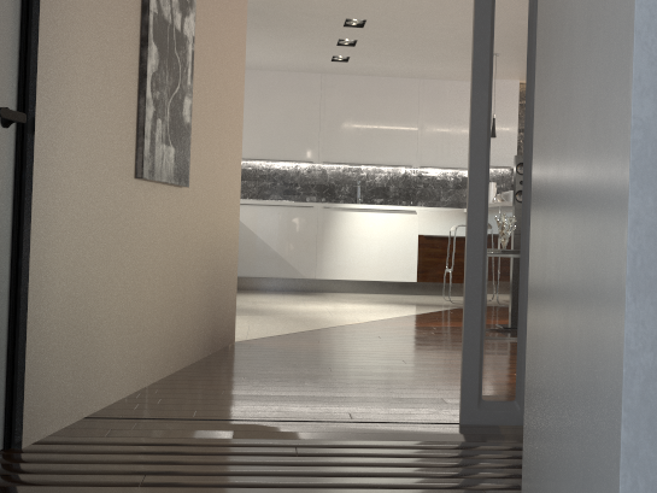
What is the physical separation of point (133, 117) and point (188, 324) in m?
1.36

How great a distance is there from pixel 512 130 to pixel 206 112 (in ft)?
6.76

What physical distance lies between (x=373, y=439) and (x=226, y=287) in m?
2.69

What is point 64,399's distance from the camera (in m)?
3.54

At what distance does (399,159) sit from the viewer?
12243 mm

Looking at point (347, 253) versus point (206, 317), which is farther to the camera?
point (347, 253)

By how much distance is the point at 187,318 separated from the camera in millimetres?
5168

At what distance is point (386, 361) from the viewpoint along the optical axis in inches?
222

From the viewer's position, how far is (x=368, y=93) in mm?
12216

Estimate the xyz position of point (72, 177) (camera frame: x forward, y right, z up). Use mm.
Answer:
(3527, -833, 226)

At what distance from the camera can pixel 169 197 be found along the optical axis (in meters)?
4.74

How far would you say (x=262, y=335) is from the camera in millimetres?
6788

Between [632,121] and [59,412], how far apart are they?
3.07 meters

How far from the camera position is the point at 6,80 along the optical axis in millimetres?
3088

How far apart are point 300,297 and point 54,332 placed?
7.53 metres

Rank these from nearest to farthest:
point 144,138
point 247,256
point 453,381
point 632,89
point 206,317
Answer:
point 632,89, point 144,138, point 453,381, point 206,317, point 247,256

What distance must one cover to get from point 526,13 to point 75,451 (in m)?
2.14

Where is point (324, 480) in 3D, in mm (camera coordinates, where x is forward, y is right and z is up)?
(2887, -9, -631)

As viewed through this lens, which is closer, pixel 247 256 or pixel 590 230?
pixel 590 230

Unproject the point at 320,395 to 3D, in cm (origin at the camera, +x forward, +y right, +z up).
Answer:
(437, -3, -61)

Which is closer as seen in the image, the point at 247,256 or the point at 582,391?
the point at 582,391

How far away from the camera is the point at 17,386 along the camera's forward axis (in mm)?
3204

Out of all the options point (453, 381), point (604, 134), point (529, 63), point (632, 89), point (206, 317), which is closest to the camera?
point (632, 89)
